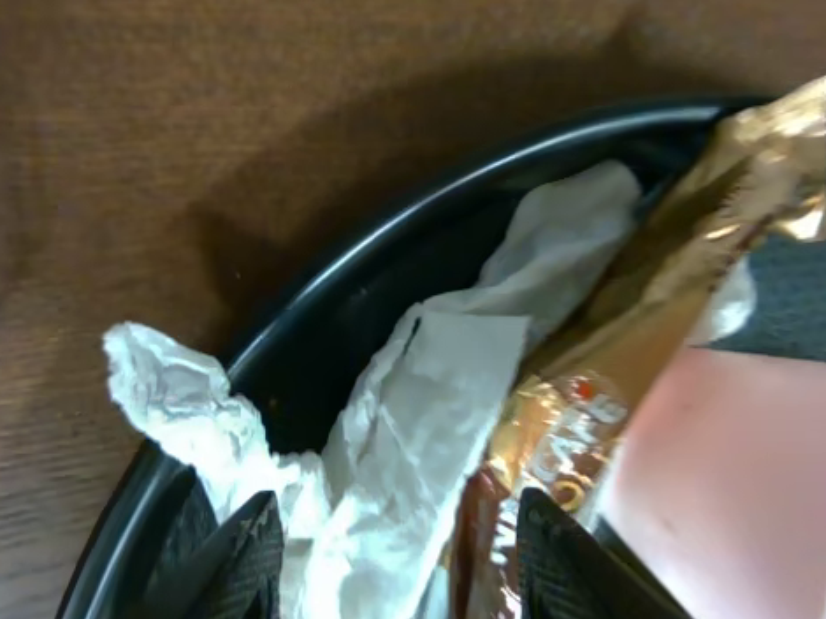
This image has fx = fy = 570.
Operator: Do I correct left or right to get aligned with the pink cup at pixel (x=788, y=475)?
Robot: right
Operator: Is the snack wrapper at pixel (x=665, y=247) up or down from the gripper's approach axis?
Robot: up
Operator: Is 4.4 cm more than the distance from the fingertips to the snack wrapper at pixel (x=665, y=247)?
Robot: no
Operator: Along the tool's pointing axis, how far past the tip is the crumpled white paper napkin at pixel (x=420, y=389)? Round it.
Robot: 0.04 m
